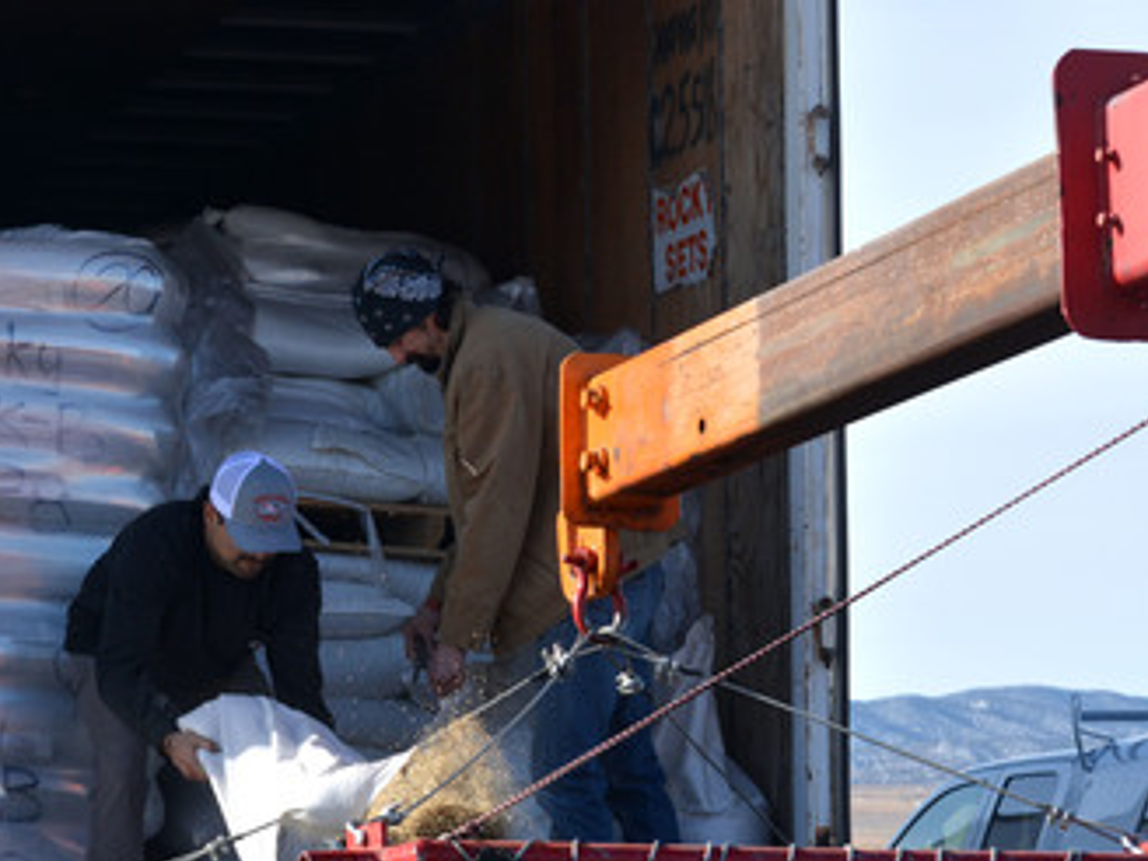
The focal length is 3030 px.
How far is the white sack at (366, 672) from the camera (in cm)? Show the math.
Opposite edges: (321, 668), (411, 668)
Real span: about 21.0 cm
Apparent span = 411 - 321 = 90 px
Distance = focal length * real span / apparent span = 3030 * 21.0 / 90 = 707.0 cm
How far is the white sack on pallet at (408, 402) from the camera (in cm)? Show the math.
Opposite edges: (374, 389), (441, 389)
Real span: about 16.3 cm
Apparent span = 441 - 374 = 67 px
Distance = focal length * real span / apparent span = 3030 * 16.3 / 67 = 737.1 cm
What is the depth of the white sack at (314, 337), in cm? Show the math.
Opposite edges: (252, 337), (384, 351)
Real span: about 32.2 cm
Apparent span = sqrt((384 - 252)^2 + (351 - 337)^2) = 133 px
Distance = focal length * real span / apparent span = 3030 * 32.2 / 133 = 733.6 cm
